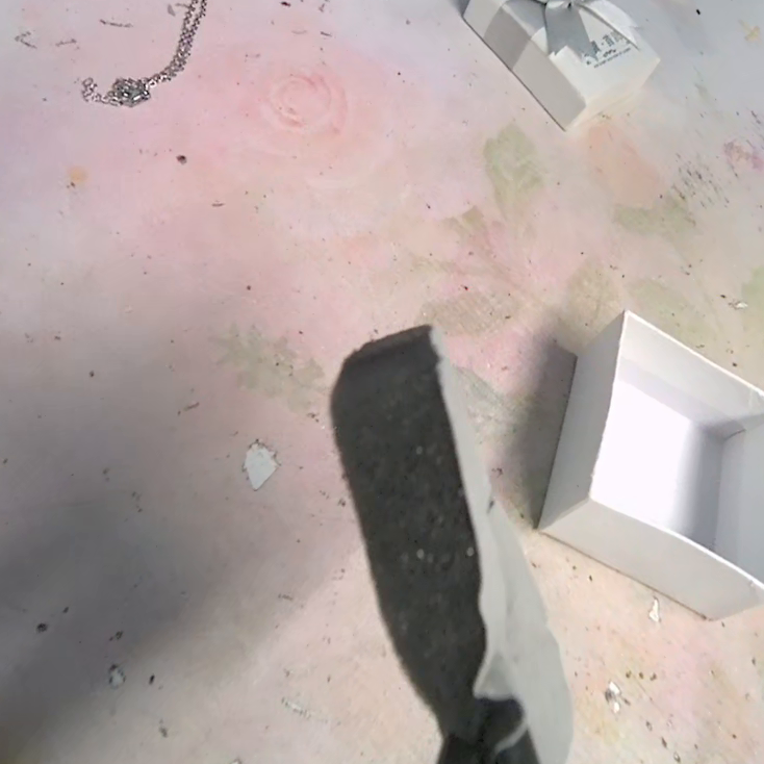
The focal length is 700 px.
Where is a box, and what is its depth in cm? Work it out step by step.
Position in the image: (643, 459)
Edge pixels: (628, 573), (734, 375)
Span in pixels = √((734 - 628)² + (573 - 375)²) = 225 px
Actual span ≈ 7.8 cm
Distance from the camera = focal length · actual span / span in pixels = 700 · 7.8 / 225 = 24.3 cm
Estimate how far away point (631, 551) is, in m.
0.217
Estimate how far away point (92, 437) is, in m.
0.186
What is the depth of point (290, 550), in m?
0.193
